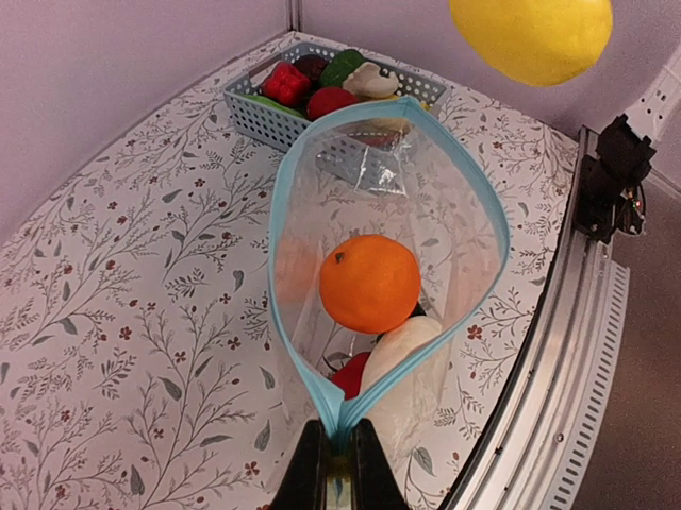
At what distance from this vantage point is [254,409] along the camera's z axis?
32.8 cm

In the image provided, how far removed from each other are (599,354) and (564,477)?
0.158 m

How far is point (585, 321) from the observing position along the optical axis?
378mm

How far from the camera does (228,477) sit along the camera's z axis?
0.948ft

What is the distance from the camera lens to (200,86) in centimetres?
63.9

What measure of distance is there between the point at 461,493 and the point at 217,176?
1.633 ft

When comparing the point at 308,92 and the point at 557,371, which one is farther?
the point at 308,92

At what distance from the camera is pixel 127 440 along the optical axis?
0.299m

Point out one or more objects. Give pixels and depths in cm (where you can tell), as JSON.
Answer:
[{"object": "orange", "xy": [369, 283], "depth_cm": 24.3}, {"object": "red tomato", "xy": [351, 374]}, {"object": "zipper", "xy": [273, 244]}]

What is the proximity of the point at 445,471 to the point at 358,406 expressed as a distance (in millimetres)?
287

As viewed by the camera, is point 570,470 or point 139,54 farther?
point 139,54

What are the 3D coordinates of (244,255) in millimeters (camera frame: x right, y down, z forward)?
(-111, 6, 425)

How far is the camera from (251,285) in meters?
0.403

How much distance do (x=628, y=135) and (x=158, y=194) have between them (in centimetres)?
67.2

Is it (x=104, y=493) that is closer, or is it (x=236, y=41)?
(x=104, y=493)

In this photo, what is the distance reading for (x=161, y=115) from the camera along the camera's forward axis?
588mm

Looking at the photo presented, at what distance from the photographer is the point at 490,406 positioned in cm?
32.9

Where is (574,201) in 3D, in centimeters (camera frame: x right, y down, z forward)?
(37.6, -7.8, 48.9)
